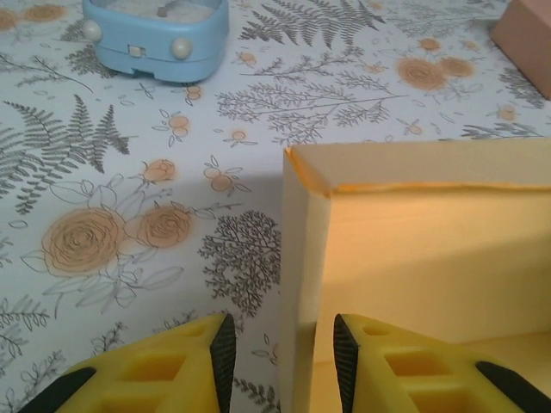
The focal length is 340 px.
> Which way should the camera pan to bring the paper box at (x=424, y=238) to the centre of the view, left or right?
right
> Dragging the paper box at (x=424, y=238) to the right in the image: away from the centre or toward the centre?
away from the centre
